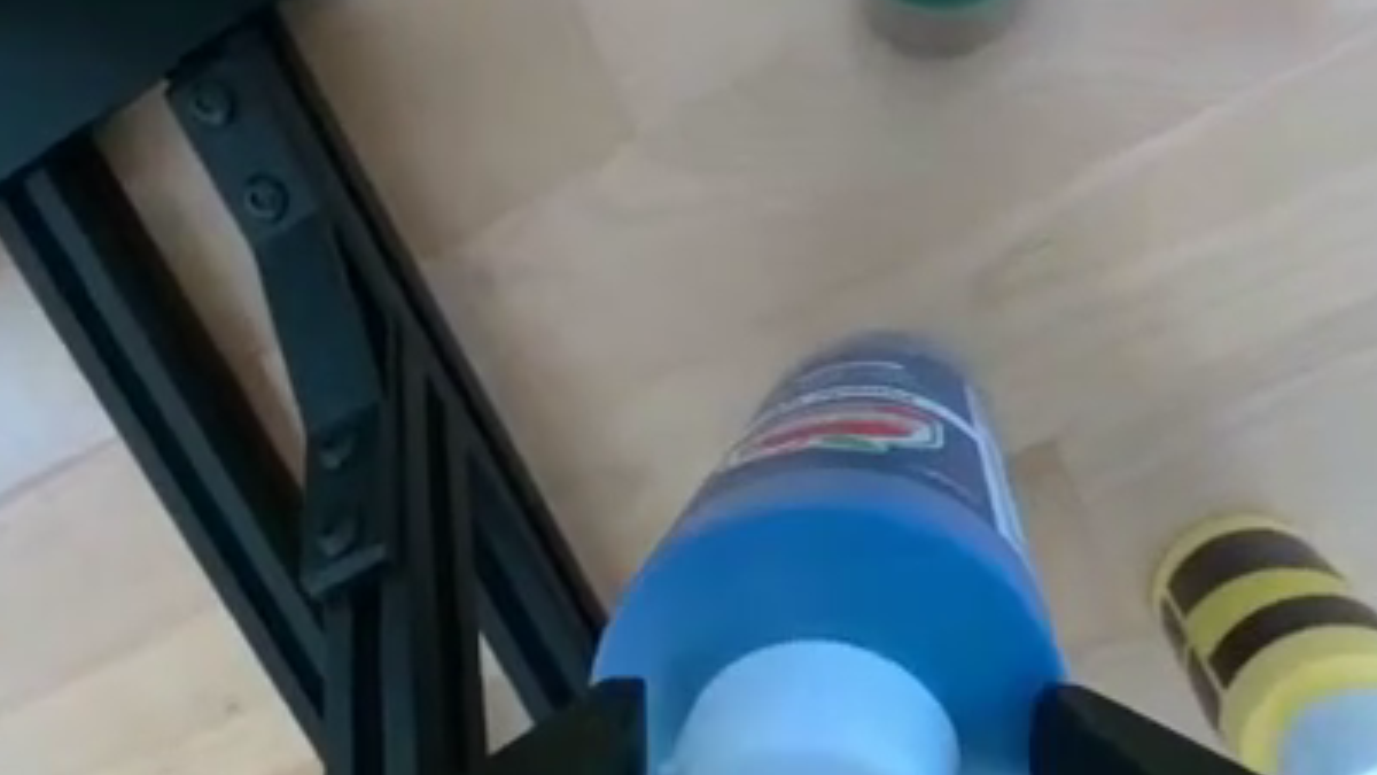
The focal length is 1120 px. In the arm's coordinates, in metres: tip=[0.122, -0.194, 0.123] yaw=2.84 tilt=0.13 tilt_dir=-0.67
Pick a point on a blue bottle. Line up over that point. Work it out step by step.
Blue bottle: pixel (848, 642)
Spot straight below the gripper: (839, 728)
Offset right in the image: about 0.000 m
Offset up in the image: about 0.009 m
Image right, in the arm's axes = (cos(yaw), sin(yaw)) = (cos(2.84), sin(2.84)) = (-0.955, 0.297)
Image up, in the arm's axes = (-sin(yaw), cos(yaw)) = (-0.297, -0.955)
Move = offset right * image right + offset up * image up = 0.000 * (-0.955, 0.297) + 0.009 * (-0.297, -0.955) = (-0.003, -0.009) m
Target = tip + move = (0.122, -0.194) + (-0.003, -0.009) = (0.119, -0.203) m
Distance to move = sqrt((-0.003)^2 + (-0.009)^2) = 0.009 m
Lined up before moving (within 0.02 m)? 0.009 < 0.02, so yes
